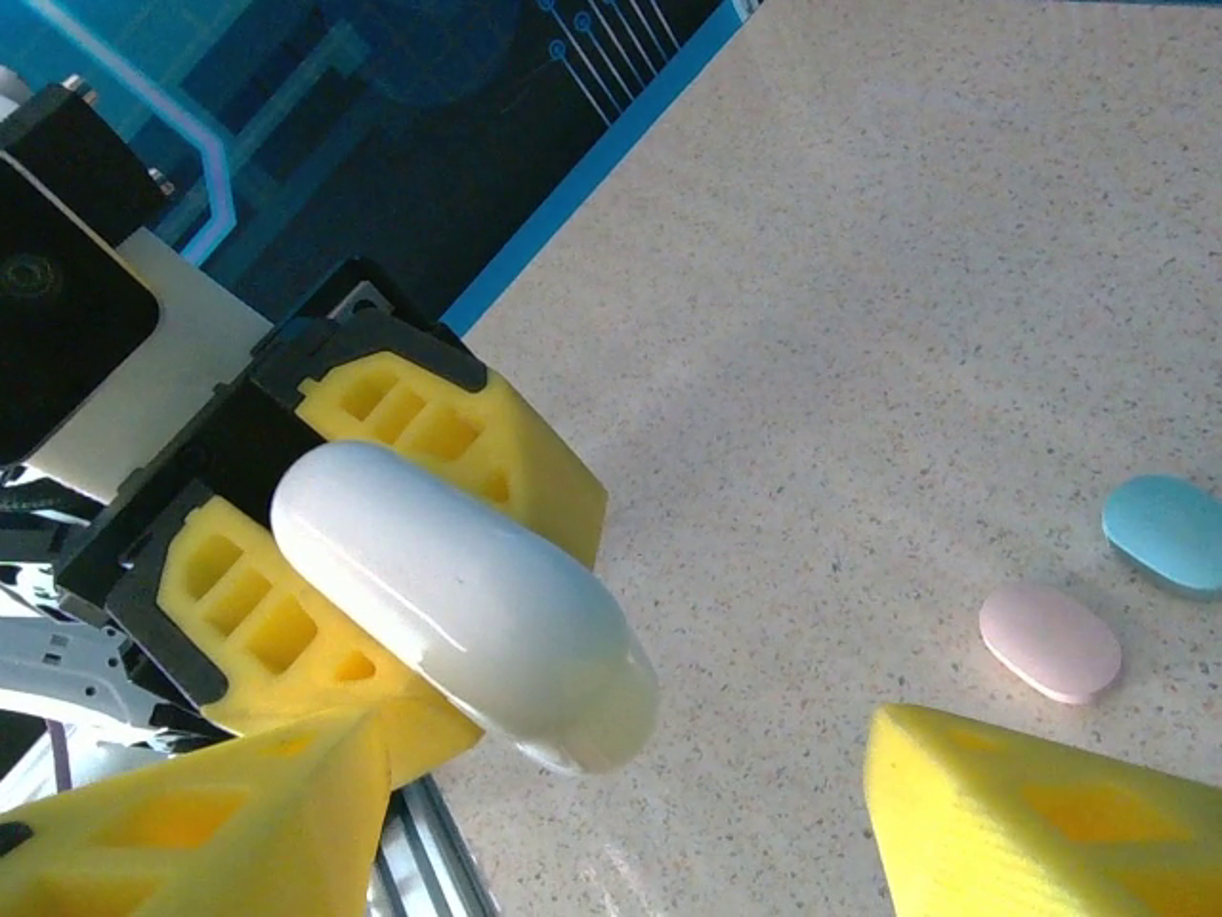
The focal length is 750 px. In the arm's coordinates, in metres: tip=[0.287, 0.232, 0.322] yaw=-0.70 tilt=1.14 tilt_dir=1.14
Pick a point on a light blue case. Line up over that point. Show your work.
Light blue case: pixel (1159, 520)
Spot straight below the gripper: (624, 743)
Offset right in the image ≈ 0.111 m
Offset up in the image ≈ 0.140 m
Image right, in the arm's axes = (cos(yaw), sin(yaw)) = (cos(-0.70), sin(-0.70)) = (0.765, -0.644)
Image up, in the arm's axes = (-sin(yaw), cos(yaw)) = (0.644, 0.765)
Move = offset right × image right + offset up × image up = 0.111 × (0.765, -0.644) + 0.140 × (0.644, 0.765) = (0.175, 0.036) m
Goal = tip + move = (0.287, 0.232) + (0.175, 0.036) = (0.462, 0.268) m
Length of the move = √(0.175² + 0.036²) = 0.179 m
Lined up to begin with (within 0.02 m)? 0.179 ≥ 0.02, so no
